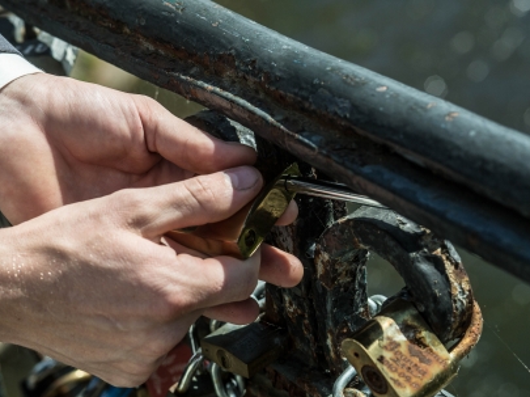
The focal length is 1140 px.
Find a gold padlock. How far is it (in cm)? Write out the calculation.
Location: (406, 357)
Endpoints: (355, 367), (478, 340)
Apparent size = √((478 − 355)² + (367 − 340)²) = 126 px
Real size ≈ 4.8 cm
Depth = focal length × real size ÷ apparent size = 1140 × 4.8 ÷ 126 = 43.4 cm
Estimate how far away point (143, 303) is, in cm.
47.9
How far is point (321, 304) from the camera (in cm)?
51.0
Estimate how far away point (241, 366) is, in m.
0.530
